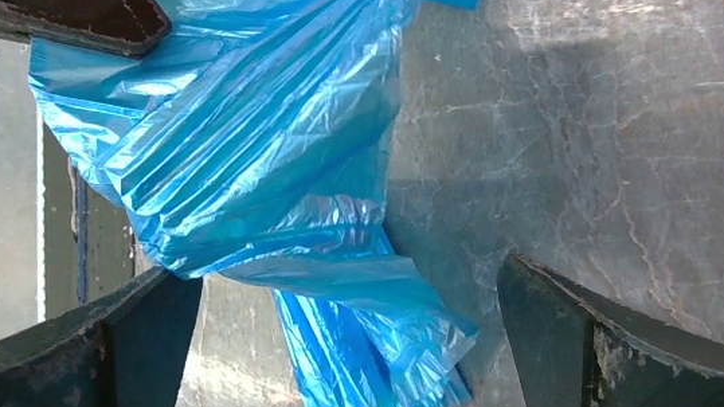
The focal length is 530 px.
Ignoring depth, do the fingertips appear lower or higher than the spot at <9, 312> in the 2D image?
higher
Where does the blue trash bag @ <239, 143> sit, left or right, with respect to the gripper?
left
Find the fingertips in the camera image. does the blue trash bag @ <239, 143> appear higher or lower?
higher
